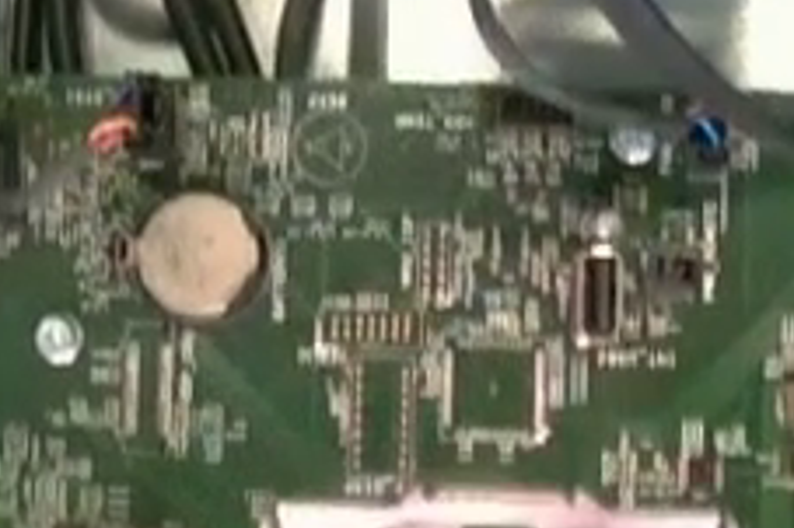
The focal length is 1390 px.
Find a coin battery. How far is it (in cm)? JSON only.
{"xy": [204, 253], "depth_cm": 22.5}
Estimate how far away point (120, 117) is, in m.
0.212
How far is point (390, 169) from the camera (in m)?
0.231
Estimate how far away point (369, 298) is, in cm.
23.0
